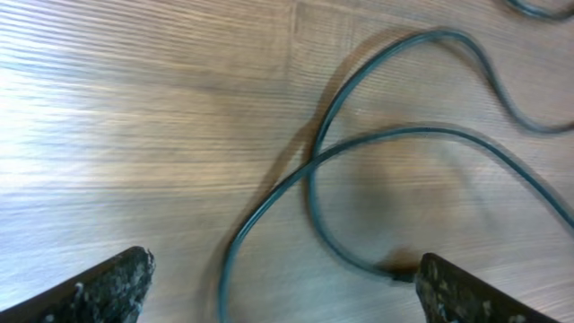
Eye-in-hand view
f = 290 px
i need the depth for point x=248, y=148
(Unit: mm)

Its depth is about 152 mm.

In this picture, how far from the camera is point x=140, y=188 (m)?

It's 0.134 m away.

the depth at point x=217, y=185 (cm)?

14.9 cm or so.

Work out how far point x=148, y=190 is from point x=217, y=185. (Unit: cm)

Close to 3.2 cm.

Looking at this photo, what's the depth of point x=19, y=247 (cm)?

Maybe 11.9 cm.

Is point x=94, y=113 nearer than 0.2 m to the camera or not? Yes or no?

yes

